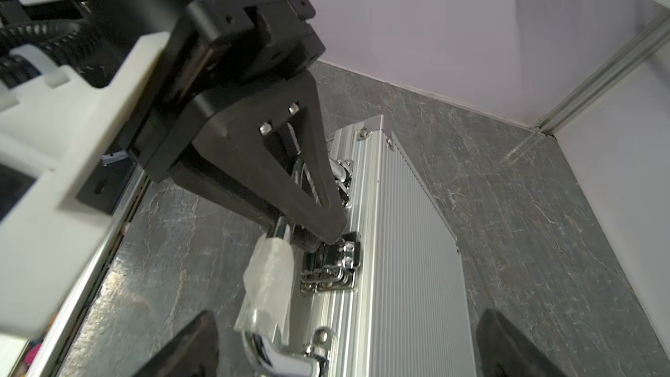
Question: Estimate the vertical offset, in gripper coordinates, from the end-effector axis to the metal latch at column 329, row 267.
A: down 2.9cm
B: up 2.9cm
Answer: A

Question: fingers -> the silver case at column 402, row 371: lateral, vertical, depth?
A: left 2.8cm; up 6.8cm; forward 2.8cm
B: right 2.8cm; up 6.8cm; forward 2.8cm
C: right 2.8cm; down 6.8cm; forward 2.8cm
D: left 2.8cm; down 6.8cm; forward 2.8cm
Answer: C

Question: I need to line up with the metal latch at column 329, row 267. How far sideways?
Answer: left 0.8cm

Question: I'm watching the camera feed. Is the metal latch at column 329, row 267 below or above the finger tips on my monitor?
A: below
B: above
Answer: B

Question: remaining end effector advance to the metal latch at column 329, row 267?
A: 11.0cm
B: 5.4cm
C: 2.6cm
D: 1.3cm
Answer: B

